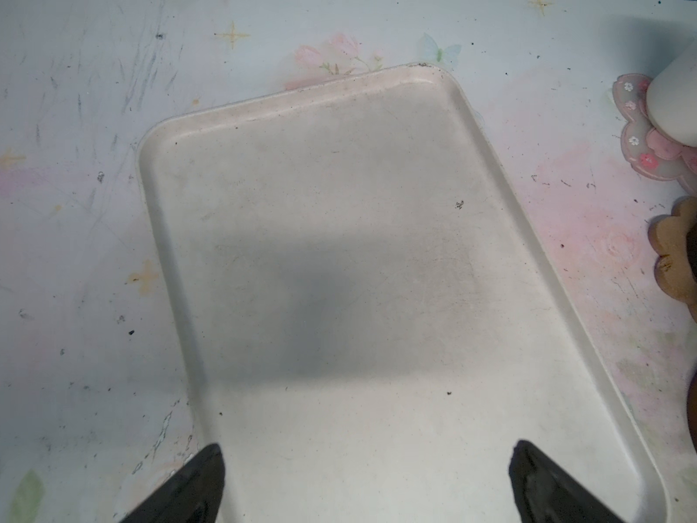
How far the fingers are from the cream tray at [321, 225]? Give it in millimetres. Number only.
Answer: 161
